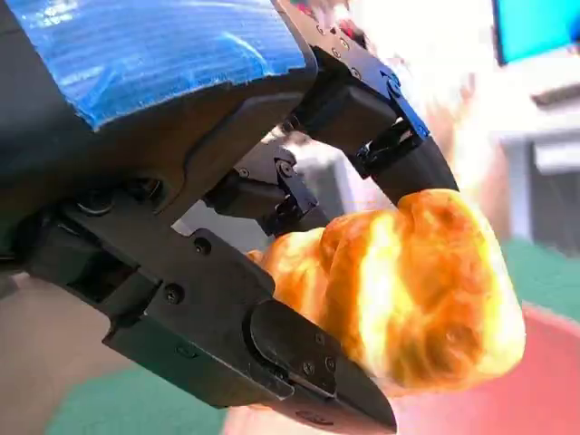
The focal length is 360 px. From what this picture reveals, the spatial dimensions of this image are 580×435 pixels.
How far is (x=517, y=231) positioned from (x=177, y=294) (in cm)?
122.1

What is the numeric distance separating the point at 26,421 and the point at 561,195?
1.207 m

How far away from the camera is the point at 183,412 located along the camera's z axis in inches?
13.15

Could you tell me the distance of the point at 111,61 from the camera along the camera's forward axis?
53 mm

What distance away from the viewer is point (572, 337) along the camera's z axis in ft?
0.625

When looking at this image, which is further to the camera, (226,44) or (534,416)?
(534,416)

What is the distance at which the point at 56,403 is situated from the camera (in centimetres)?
38.4

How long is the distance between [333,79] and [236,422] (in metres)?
0.168

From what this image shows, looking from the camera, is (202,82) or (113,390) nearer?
(202,82)

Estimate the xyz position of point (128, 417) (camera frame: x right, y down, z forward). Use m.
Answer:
(-0.156, 0.192, 0.341)

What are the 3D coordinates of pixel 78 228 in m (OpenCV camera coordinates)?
(-0.036, 0.002, 0.061)

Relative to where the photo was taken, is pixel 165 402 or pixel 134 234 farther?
pixel 165 402

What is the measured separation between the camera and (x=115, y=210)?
0.209 ft

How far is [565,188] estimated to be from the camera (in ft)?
3.105

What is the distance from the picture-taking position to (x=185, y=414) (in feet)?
1.086

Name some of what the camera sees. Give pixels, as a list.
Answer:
- bread [408,290]

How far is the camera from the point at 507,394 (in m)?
0.215

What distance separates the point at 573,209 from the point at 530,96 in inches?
13.32
